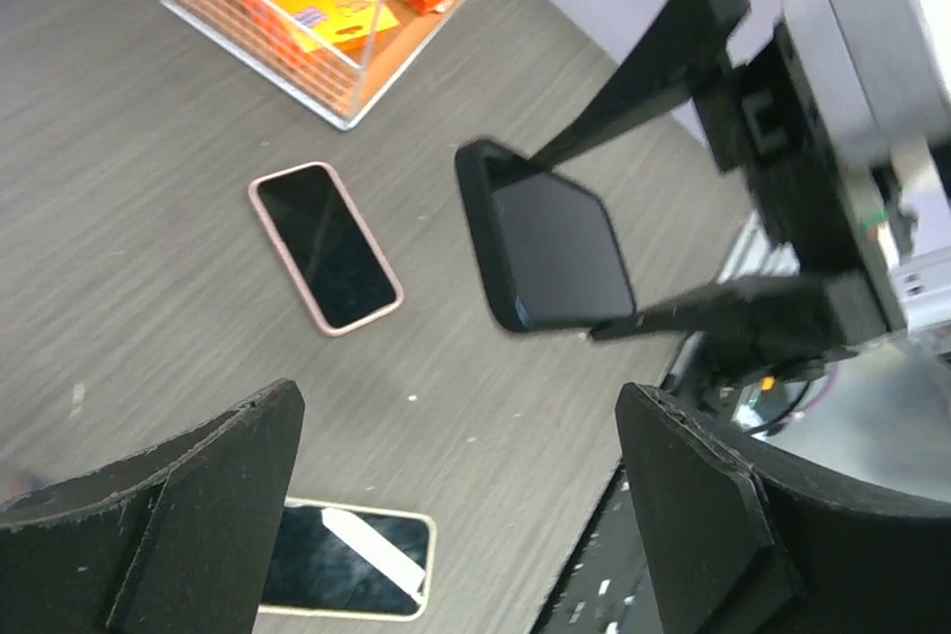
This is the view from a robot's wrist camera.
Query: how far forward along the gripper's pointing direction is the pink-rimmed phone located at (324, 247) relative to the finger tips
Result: About 279 millimeters
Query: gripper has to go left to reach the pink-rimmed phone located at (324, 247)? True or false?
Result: True
